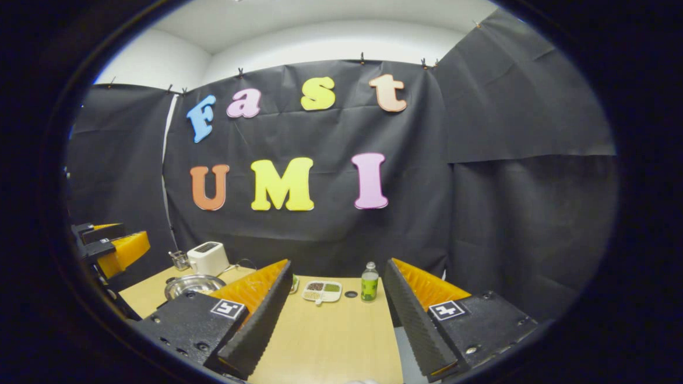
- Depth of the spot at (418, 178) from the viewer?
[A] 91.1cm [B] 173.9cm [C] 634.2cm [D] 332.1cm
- [A]
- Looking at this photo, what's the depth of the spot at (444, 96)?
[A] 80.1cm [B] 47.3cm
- [A]
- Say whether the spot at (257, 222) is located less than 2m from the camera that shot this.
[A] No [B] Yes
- [B]
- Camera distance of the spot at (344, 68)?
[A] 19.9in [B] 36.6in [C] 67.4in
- [B]
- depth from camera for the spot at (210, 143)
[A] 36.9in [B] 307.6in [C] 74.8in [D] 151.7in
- [A]
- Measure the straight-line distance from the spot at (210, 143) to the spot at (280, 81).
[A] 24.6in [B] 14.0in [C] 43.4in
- [A]
